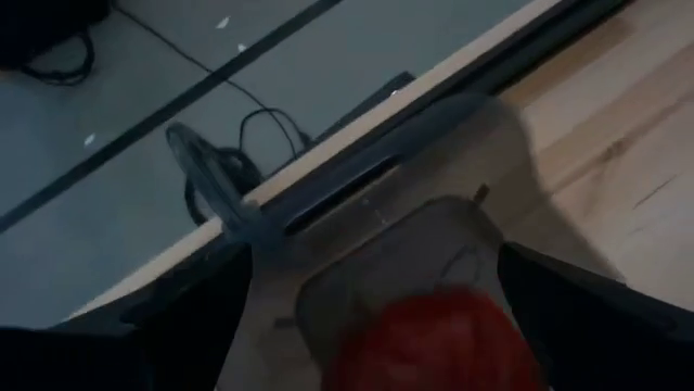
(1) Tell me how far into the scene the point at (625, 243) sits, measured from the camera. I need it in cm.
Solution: Approx. 17.2 centimetres
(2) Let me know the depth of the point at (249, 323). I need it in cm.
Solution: Approx. 19.2 centimetres
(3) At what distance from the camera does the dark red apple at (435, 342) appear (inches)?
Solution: Approx. 5.3 inches
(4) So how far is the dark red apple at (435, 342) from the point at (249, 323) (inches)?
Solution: Approx. 4.1 inches
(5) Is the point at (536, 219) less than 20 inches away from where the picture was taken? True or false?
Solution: True
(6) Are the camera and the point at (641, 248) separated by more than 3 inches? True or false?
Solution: True
